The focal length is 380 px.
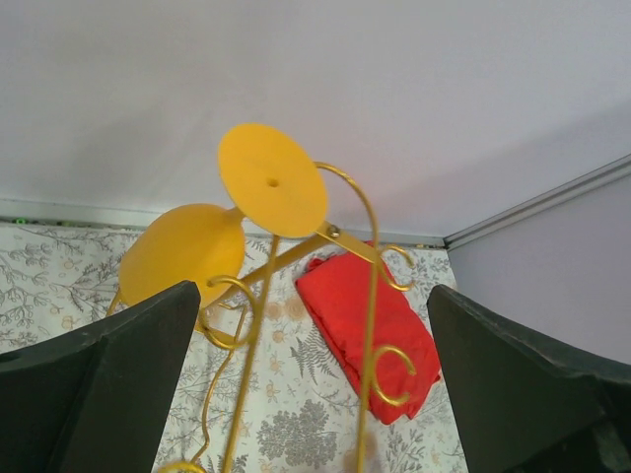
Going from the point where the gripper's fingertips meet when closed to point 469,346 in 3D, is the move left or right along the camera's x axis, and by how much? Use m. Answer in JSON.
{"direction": "right", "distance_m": 0.047}

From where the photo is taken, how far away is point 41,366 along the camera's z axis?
6.7 centimetres

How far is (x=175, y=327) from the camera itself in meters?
0.126

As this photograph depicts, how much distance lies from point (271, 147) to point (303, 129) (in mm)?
203

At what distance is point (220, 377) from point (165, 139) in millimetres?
306

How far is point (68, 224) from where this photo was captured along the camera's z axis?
469 millimetres

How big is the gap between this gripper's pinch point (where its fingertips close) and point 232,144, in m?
0.105

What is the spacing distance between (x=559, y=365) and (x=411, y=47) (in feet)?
1.089

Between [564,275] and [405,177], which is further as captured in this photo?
[564,275]

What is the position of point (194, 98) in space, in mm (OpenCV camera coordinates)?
(-111, -130, 343)

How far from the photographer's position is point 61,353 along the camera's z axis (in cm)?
7.6

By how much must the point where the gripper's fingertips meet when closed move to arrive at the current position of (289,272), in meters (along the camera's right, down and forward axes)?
(-0.043, 0.032, 0.482)

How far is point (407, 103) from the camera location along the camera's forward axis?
41.4 cm

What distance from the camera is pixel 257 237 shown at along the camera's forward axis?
24.48 inches

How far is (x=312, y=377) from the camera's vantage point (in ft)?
1.904

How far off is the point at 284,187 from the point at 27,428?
17.7 centimetres

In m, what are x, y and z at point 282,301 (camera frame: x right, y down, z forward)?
(-0.056, 0.093, 0.602)

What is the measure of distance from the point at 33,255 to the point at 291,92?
34.3cm

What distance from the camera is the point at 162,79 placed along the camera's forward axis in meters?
0.315

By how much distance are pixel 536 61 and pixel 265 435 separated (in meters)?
0.545

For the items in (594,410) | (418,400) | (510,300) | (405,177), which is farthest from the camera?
(510,300)

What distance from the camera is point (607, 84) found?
0.457 m

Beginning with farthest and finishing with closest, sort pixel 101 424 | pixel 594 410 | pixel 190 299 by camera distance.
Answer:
pixel 190 299 > pixel 101 424 > pixel 594 410

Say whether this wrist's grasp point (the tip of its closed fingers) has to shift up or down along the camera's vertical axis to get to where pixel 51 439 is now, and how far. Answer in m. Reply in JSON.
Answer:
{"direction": "down", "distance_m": 0.017}

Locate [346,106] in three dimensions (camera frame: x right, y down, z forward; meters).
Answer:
(0.030, -0.141, 0.398)

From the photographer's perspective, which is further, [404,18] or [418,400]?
[418,400]

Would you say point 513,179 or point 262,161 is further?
point 513,179
